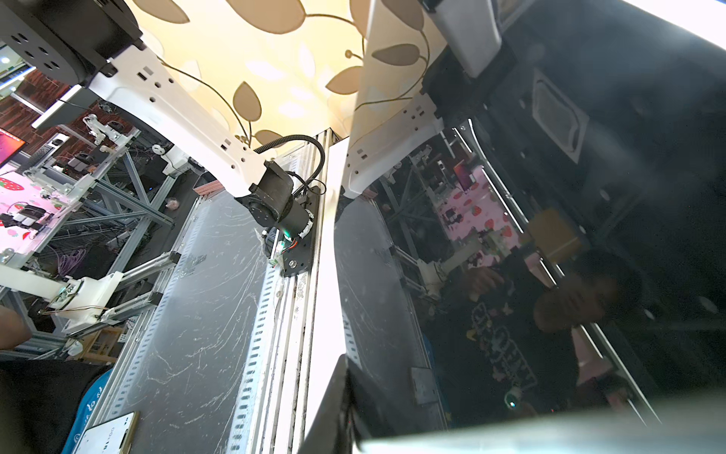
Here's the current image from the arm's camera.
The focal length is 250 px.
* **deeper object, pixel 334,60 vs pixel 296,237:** pixel 334,60
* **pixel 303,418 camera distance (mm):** 331
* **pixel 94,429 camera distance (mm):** 496
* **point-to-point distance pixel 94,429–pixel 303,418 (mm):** 500
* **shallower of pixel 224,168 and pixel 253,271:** pixel 224,168
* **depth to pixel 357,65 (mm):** 597
